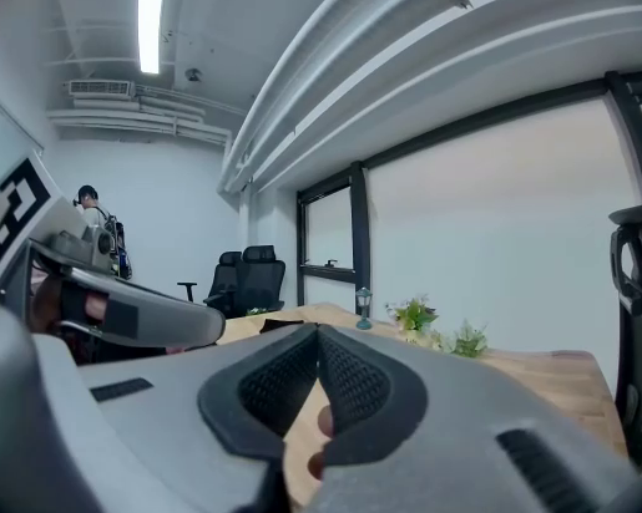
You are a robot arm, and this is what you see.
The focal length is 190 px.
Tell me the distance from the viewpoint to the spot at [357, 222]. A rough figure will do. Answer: About 1.3 meters.
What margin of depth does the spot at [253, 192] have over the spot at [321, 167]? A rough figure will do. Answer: About 1.0 meters.
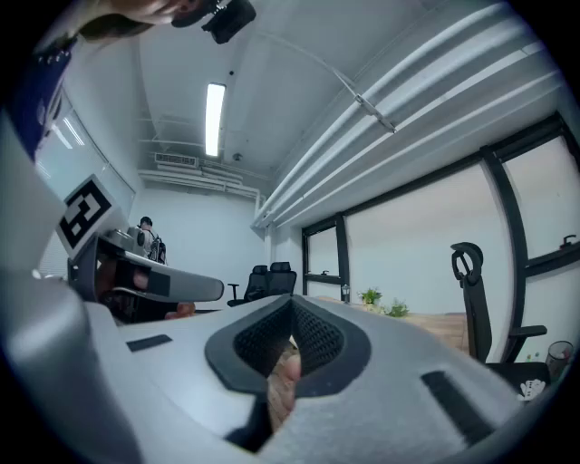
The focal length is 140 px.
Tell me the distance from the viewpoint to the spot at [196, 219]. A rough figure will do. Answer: About 2.5 meters.
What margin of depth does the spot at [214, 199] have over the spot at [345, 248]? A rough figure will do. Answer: About 1.1 meters.
